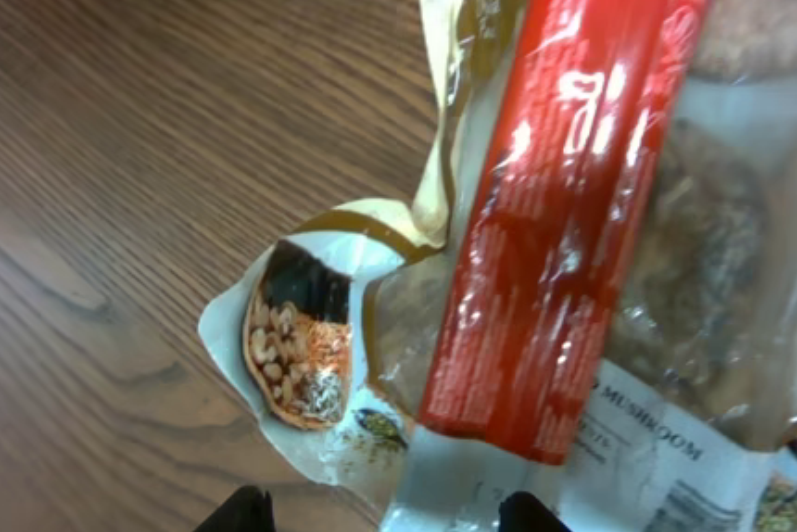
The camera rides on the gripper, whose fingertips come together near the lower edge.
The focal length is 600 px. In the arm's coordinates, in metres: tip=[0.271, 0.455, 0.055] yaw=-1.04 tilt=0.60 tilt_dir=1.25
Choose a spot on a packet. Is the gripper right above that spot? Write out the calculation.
Packet: at (686, 484)
Where the gripper would land: (425, 492)
Offset right in the image ≈ 0.043 m
Offset up in the image ≈ 0.004 m
Image right, in the arm's axes = (cos(yaw), sin(yaw)) = (cos(-1.04), sin(-1.04)) = (0.506, -0.862)
Image up, in the arm's axes = (-sin(yaw), cos(yaw)) = (0.862, 0.506)
Move = offset right * image right + offset up * image up = 0.043 * (0.506, -0.862) + 0.004 * (0.862, 0.506) = (0.025, -0.035) m
Target = tip + move = (0.271, 0.455) + (0.025, -0.035) = (0.296, 0.420) m
Distance to move = sqrt(0.025^2 + (-0.035)^2) = 0.043 m
Lined up (within 0.02 m)? 0.043 >= 0.02, so no
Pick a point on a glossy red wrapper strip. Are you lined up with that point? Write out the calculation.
Glossy red wrapper strip: at (612, 21)
Where the gripper would land: (425, 492)
Offset right in the image ≈ 0.031 m
Offset up in the image ≈ 0.082 m
Image right, in the arm's axes = (cos(yaw), sin(yaw)) = (cos(-1.04), sin(-1.04)) = (0.506, -0.862)
Image up, in the arm's axes = (-sin(yaw), cos(yaw)) = (0.862, 0.506)
Move = offset right * image right + offset up * image up = 0.031 * (0.506, -0.862) + 0.082 * (0.862, 0.506) = (0.086, 0.015) m
Target = tip + move = (0.271, 0.455) + (0.086, 0.015) = (0.357, 0.470) m
Distance to move = sqrt(0.086^2 + 0.015^2) = 0.087 m
Lined up (within 0.02 m)? 0.087 >= 0.02, so no
